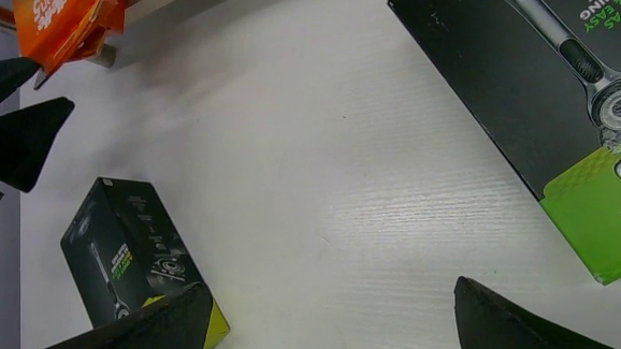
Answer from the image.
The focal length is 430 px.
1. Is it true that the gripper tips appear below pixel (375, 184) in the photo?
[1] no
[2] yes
2
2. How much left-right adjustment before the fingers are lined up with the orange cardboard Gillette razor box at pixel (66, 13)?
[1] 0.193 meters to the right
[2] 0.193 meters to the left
2
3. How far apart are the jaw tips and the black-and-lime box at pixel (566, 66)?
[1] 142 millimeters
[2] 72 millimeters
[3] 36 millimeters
1
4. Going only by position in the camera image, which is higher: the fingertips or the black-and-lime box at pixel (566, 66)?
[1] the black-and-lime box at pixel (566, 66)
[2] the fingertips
1
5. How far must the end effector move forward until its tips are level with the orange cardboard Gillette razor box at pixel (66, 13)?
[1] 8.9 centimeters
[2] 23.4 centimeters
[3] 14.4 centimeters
2
